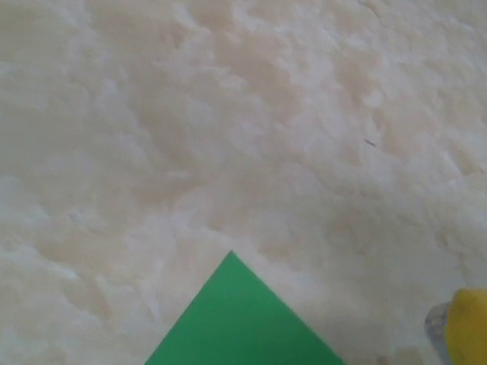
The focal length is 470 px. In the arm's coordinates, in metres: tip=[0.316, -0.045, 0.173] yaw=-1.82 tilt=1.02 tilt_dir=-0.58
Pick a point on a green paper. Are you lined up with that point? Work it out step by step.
Green paper: at (239, 358)
Spot straight below the gripper: (49, 349)
Offset right in the picture ~ 0.102 m
Offset up in the picture ~ -0.001 m
Picture right, in the arm's axes = (cos(yaw), sin(yaw)) = (cos(-1.82), sin(-1.82)) = (-0.247, -0.969)
Picture up, in the arm's axes = (-sin(yaw), cos(yaw)) = (0.969, -0.247)
Move = offset right * picture right + offset up * picture up = 0.102 * (-0.247, -0.969) + (-0.001) * (0.969, -0.247) = (-0.026, -0.099) m
New position = tip + move = (0.316, -0.045) + (-0.026, -0.099) = (0.290, -0.144) m
Distance to move = sqrt((-0.026)**2 + (-0.099)**2) = 0.102 m
Lined up (within 0.02 m)? 0.102 >= 0.02, so no
